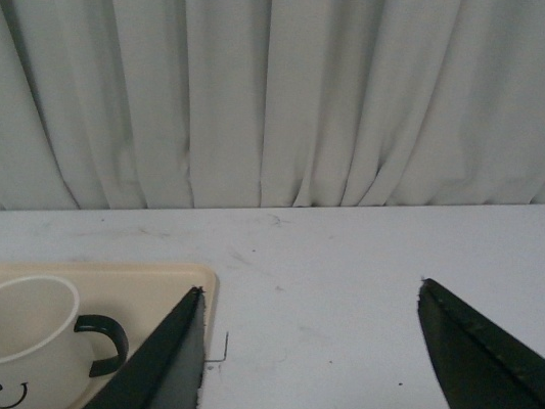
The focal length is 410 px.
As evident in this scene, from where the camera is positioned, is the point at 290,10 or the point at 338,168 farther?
the point at 338,168

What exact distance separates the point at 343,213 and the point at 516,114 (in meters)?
0.269

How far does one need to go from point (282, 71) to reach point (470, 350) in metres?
0.443

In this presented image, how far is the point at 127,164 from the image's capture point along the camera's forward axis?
575 millimetres

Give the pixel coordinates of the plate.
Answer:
(163, 288)

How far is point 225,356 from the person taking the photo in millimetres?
407

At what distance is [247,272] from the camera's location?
1.689 feet

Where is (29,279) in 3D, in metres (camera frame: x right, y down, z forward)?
(-0.212, 0.065, 0.346)

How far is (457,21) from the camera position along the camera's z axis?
1.545 ft

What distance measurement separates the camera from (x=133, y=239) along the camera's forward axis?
567mm

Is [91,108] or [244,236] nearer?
[91,108]

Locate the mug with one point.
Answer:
[17, 350]

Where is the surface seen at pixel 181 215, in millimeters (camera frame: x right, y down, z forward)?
(-140, 16, 621)

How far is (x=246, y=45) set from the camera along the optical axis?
0.479m

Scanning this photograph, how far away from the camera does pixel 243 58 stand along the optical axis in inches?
19.15

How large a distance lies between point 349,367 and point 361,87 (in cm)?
33.7

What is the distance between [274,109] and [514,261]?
14.73 inches

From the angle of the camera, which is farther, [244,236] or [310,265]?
[244,236]

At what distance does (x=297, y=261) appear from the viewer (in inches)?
21.13
